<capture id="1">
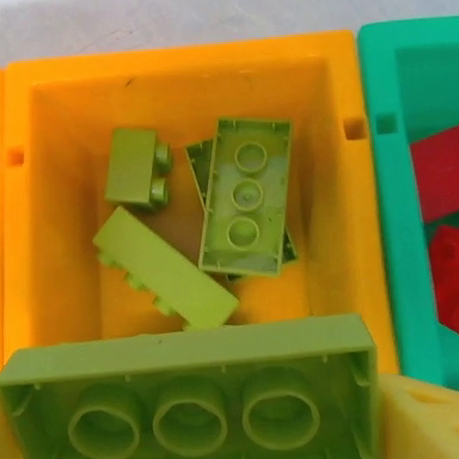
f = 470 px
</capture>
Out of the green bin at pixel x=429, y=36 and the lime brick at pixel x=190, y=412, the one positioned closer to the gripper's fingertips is the lime brick.
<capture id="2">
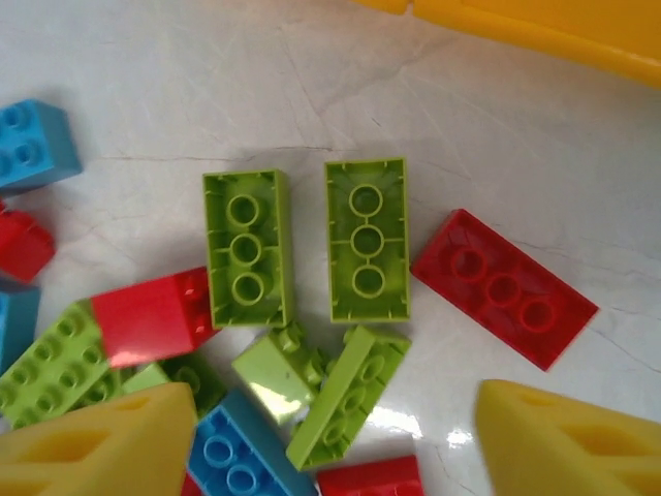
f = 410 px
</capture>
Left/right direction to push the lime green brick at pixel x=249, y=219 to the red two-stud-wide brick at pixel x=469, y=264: right.
